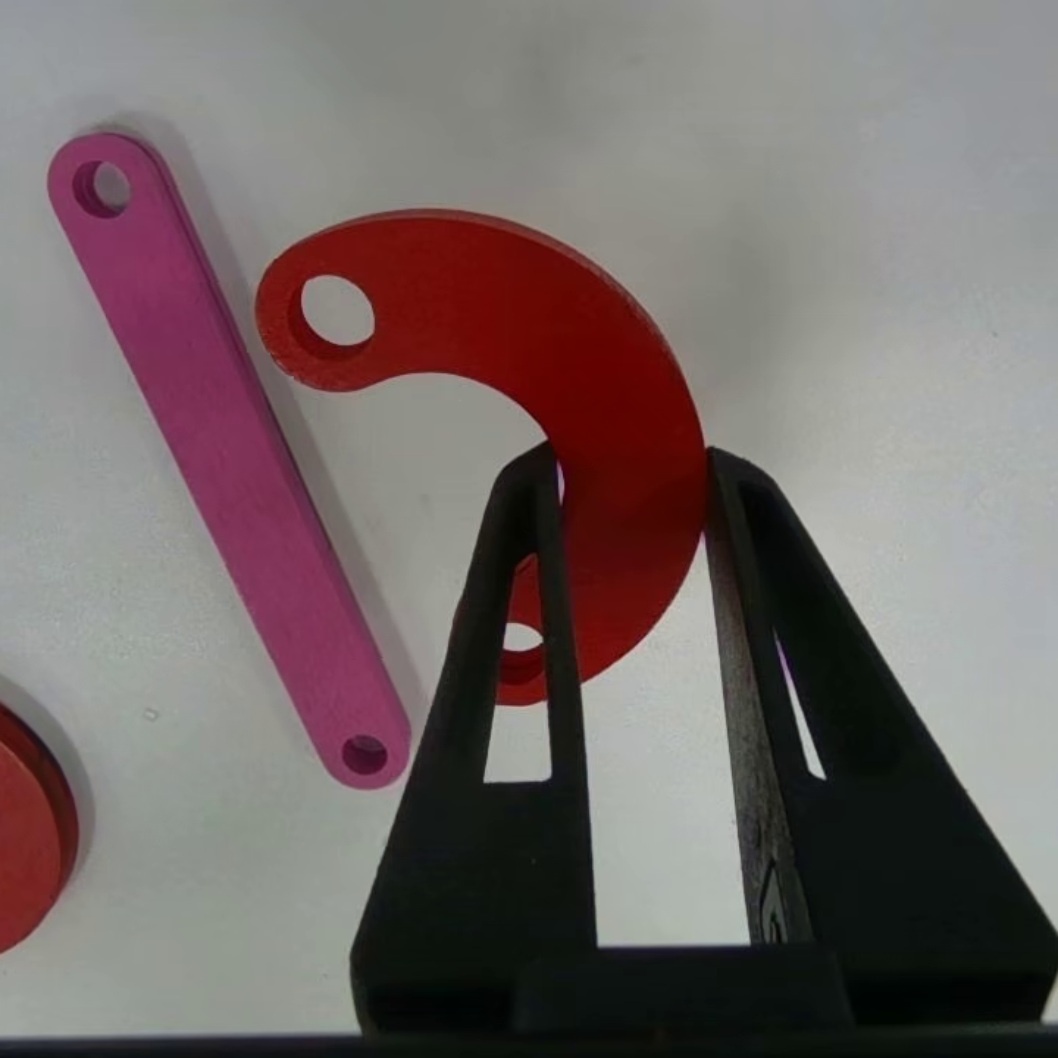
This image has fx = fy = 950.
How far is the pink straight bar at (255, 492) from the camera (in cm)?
17.0
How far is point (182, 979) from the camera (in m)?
0.21
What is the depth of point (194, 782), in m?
0.20
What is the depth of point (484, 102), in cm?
15.6
